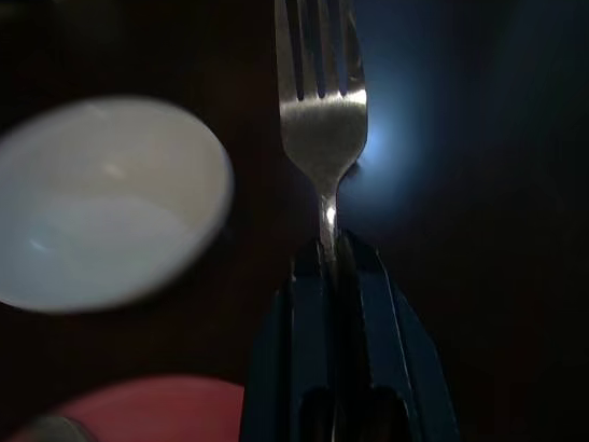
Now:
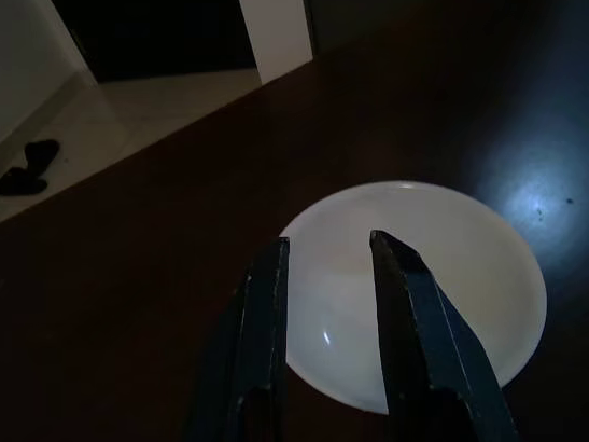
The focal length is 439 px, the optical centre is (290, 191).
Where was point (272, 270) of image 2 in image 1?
on the gripper
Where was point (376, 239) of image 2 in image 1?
on the gripper
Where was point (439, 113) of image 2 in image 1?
[177, 43]
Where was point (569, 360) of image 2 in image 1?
[234, 247]
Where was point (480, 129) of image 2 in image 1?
[209, 58]
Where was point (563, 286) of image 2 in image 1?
[244, 189]
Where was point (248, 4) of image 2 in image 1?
out of view
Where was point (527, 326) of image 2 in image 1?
[194, 223]
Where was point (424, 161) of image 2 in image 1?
[152, 89]
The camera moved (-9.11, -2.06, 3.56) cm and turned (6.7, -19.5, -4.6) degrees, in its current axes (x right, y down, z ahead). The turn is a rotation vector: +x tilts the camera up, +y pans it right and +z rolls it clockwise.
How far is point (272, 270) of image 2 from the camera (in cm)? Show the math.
Match in image 1: it moves with the camera, so can't triangulate
Depth by eye ≈ 9.1 cm
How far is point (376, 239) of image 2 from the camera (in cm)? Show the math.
Match in image 1: it moves with the camera, so can't triangulate
Depth by eye ≈ 10.7 cm
